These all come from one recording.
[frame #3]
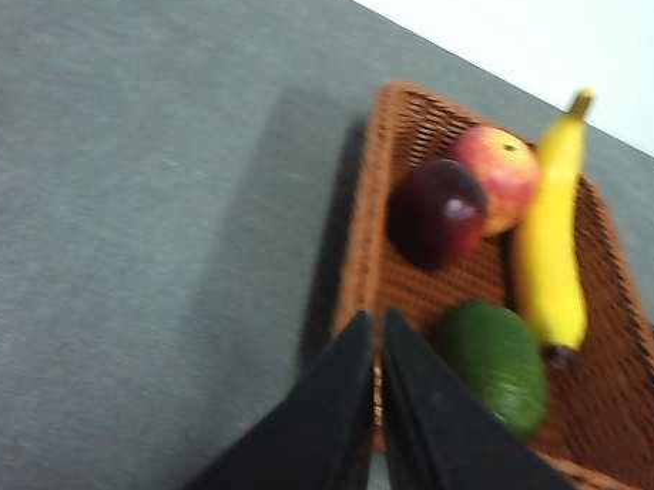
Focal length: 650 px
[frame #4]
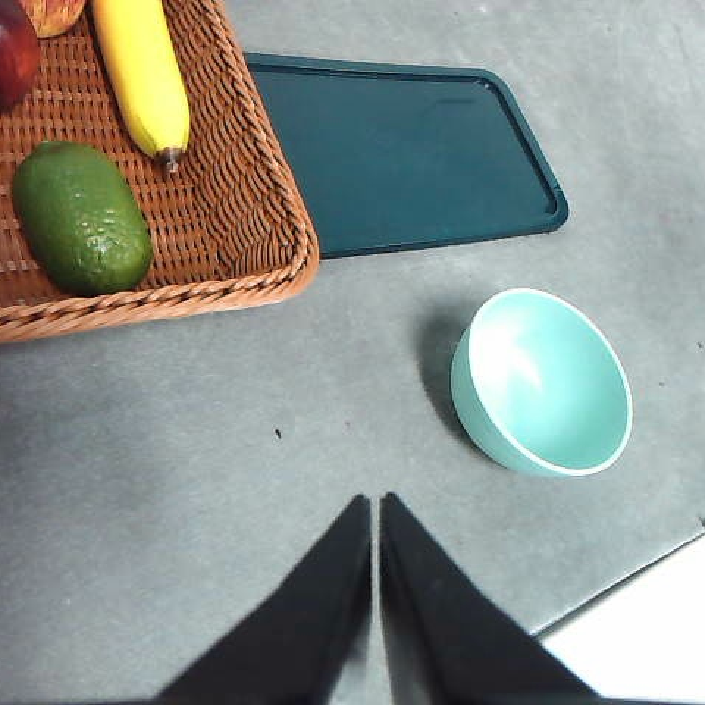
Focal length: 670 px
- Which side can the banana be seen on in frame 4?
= left
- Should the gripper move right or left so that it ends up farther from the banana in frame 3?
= left
